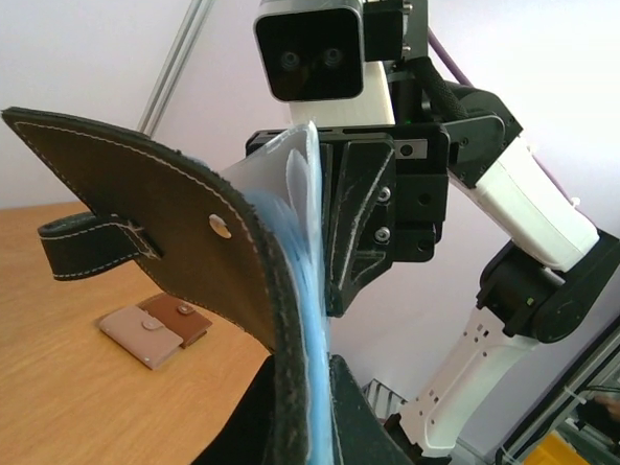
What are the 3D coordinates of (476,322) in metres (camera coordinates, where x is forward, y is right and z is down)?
(0.478, 0.193, 0.104)

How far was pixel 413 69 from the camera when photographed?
259 mm

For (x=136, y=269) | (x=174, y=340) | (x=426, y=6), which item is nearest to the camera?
(x=426, y=6)

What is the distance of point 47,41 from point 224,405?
0.611 meters

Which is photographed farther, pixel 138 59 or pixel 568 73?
pixel 138 59

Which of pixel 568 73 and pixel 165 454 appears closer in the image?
pixel 165 454

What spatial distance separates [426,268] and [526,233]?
44.6 centimetres

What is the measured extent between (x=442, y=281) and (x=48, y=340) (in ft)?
2.196

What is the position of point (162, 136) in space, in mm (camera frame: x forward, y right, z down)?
(913, -333, -217)

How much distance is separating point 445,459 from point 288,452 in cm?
53.9

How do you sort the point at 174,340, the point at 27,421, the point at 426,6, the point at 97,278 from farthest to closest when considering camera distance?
the point at 97,278 → the point at 174,340 → the point at 27,421 → the point at 426,6

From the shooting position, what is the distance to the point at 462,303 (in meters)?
0.807

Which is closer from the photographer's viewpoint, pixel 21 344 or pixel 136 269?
pixel 21 344

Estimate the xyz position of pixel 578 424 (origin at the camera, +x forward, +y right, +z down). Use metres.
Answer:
(1.231, 0.803, 0.575)

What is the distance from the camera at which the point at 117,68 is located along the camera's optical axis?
2.483ft

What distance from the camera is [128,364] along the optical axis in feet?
1.862

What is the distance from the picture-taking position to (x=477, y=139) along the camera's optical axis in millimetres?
273

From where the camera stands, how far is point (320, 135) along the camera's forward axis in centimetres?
19.3

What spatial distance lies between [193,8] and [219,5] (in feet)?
0.170

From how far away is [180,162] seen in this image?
0.308 feet

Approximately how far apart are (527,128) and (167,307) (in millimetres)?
697

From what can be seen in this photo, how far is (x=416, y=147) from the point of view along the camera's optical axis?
0.201m

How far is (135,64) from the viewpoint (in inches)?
30.95
